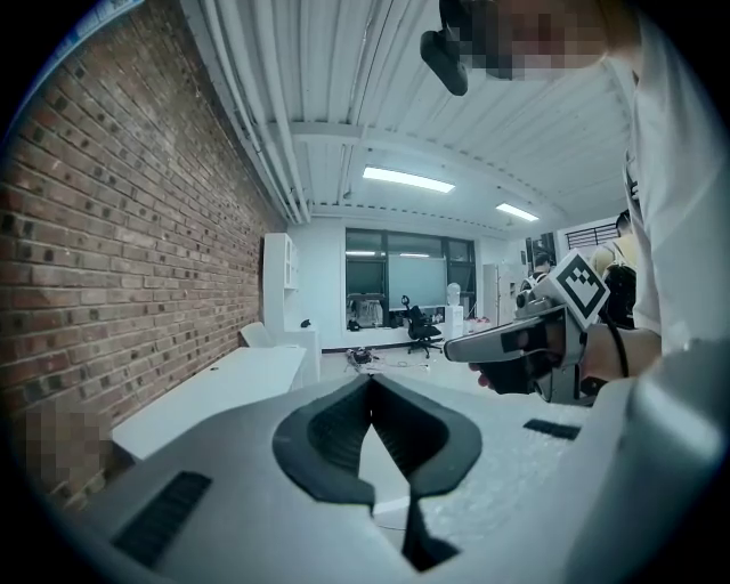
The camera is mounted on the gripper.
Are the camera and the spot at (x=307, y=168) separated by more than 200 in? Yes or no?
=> no
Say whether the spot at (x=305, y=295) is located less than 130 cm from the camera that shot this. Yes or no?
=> no
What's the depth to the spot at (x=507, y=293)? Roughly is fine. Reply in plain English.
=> The depth of the spot at (x=507, y=293) is 365 cm.
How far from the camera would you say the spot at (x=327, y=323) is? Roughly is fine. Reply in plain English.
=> In camera coordinates, the spot at (x=327, y=323) has a depth of 325 cm.
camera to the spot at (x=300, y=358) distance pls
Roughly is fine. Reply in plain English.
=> From where the picture was taken, the spot at (x=300, y=358) is about 116 cm away.
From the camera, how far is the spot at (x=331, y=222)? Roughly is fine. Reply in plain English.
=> The distance from the camera to the spot at (x=331, y=222) is 330 cm.
